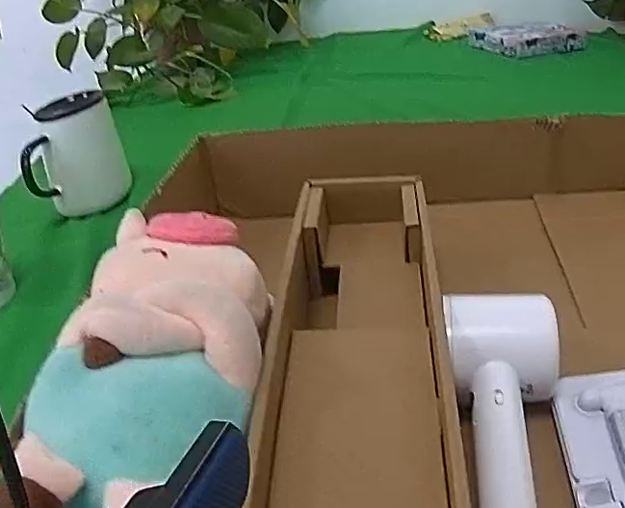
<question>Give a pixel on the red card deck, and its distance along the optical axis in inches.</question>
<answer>No red card deck in this image.</answer>
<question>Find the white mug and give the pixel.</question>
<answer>(80, 164)</answer>
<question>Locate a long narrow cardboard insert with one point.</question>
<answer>(355, 432)</answer>
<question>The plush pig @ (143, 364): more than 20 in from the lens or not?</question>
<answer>No.</answer>
